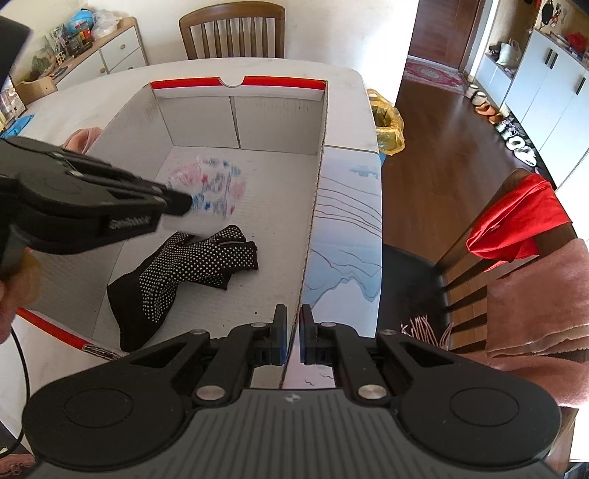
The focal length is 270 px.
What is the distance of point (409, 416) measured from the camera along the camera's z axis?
0.165ft

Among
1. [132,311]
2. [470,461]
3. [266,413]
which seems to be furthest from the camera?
[132,311]

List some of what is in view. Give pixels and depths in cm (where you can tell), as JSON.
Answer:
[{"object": "white cardboard box", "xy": [258, 192]}, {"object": "black dotted glove", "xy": [188, 269], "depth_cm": 23.9}, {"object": "pale table", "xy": [346, 96]}, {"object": "yellow bag", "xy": [387, 125]}]

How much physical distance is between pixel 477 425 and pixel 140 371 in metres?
0.09

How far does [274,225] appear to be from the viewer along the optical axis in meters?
0.29

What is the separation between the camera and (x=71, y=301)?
187 millimetres

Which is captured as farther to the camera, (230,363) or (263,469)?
(230,363)

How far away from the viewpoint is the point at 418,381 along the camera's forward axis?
62 mm

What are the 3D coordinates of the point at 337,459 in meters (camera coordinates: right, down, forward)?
(0.006, 0.038, 0.041)

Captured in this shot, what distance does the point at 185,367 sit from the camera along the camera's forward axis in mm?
71

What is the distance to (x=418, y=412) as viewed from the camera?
5.1 cm

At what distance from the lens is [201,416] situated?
0.05 meters

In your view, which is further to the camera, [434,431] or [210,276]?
[210,276]

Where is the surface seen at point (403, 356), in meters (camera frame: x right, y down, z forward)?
(0.031, 0.030, 0.075)

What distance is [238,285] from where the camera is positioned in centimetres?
26.0

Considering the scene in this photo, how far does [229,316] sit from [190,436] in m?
0.21

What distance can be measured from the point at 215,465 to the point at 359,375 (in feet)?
0.15
